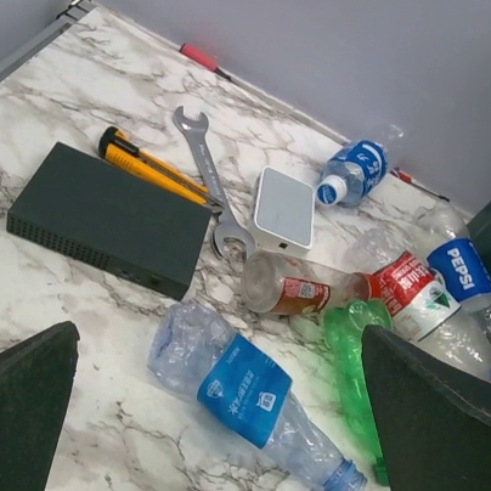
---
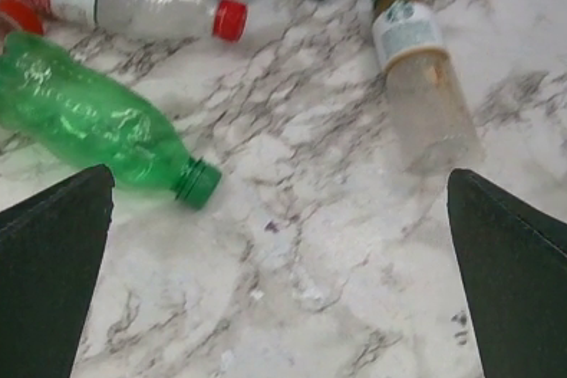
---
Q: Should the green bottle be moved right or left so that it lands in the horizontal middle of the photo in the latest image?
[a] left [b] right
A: b
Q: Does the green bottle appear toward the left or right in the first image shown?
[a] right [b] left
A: a
